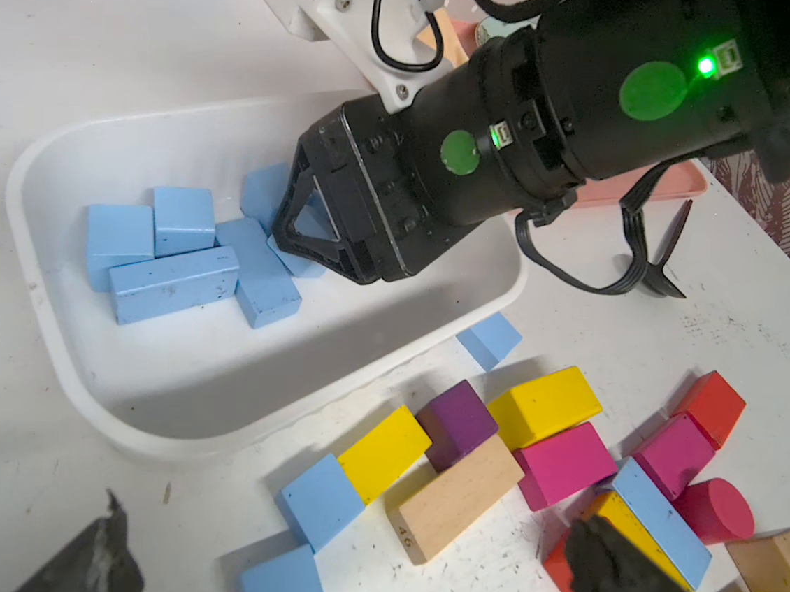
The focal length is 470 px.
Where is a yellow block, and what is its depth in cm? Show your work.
Pixel: (378, 459)
Endpoints: (351, 483), (420, 426)
Apparent size = sqrt((420 - 351)^2 + (483 - 426)^2) = 89 px
Physical size ≈ 4.6 cm
Distance = focal length * physical size / apparent size = 470 * 4.6 / 89 = 24.3 cm
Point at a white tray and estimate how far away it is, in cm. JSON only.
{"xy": [187, 383], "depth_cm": 23.3}
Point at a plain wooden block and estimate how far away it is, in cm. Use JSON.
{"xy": [457, 497], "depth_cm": 23.3}
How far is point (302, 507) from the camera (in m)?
0.207
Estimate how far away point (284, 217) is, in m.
0.244
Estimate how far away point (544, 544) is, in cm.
25.0
